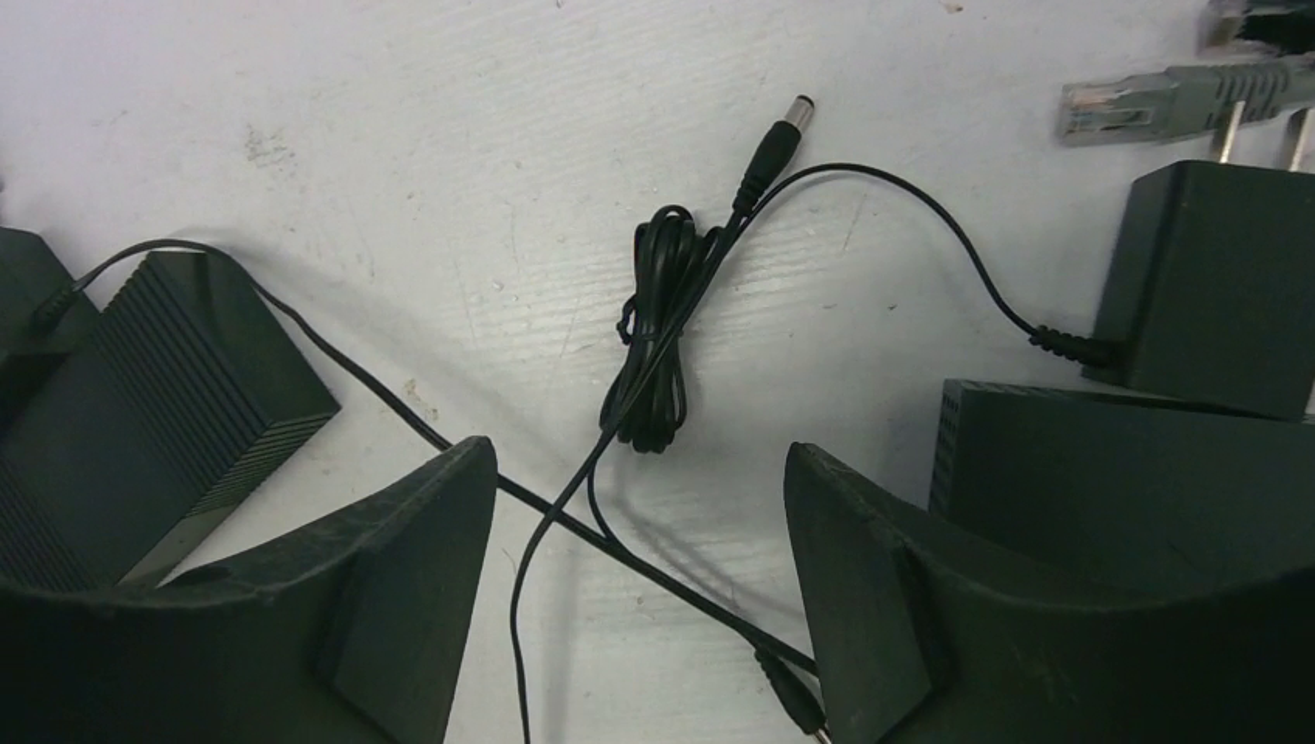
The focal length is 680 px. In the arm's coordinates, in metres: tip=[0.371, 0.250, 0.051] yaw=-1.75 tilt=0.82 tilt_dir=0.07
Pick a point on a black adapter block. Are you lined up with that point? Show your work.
Black adapter block: pixel (1207, 303)
Going straight down, the gripper lands at: (671, 429)
Error right in the image ~ 0.115 m
Error up in the image ~ 0.033 m
Image right, in the arm's axes = (cos(yaw), sin(yaw)) = (cos(-1.75), sin(-1.75)) = (-0.178, -0.984)
Image up, in the arm's axes = (-sin(yaw), cos(yaw)) = (0.984, -0.178)
Move = error right * image right + error up * image up = 0.115 * (-0.178, -0.984) + 0.033 * (0.984, -0.178) = (0.012, -0.119) m
Target = tip + move = (0.371, 0.250) + (0.012, -0.119) = (0.383, 0.131) m
Distance to move = sqrt(0.012**2 + (-0.119)**2) = 0.120 m
Lined up (within 0.02 m)? 0.120 >= 0.02, so no
